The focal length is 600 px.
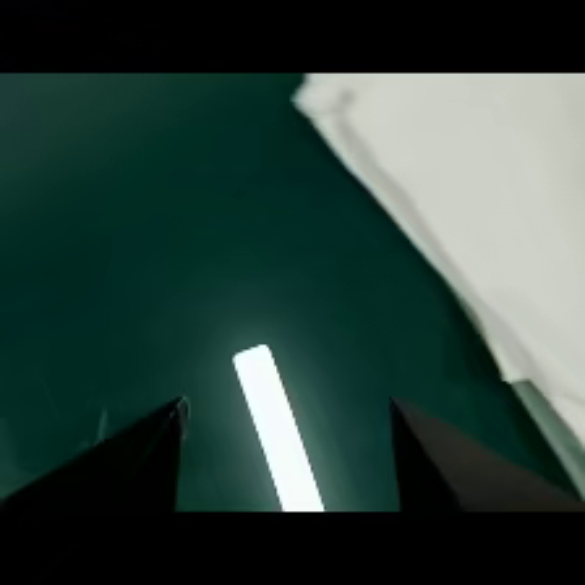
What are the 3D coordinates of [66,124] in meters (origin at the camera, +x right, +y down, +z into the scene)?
(-0.147, -0.158, 0.471)

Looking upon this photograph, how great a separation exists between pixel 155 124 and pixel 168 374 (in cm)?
18.9

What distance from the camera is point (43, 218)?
18.66 inches

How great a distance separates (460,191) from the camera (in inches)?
14.75

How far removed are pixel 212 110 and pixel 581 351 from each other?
292 millimetres

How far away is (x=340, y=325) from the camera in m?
0.406

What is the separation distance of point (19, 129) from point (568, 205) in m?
0.405

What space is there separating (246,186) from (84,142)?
13.9cm

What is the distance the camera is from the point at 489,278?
1.214ft

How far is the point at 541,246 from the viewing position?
360mm

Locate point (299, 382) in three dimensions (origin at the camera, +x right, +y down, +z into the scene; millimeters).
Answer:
(31, 40, 418)

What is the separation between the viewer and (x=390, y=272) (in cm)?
39.4

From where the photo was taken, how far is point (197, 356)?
44.2 cm

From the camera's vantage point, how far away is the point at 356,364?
1.324ft

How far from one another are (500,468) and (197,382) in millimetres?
332

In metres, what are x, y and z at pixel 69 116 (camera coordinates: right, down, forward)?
(-0.145, -0.164, 0.469)

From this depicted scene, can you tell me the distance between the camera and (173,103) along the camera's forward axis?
0.445m

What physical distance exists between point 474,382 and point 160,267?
23.4 cm
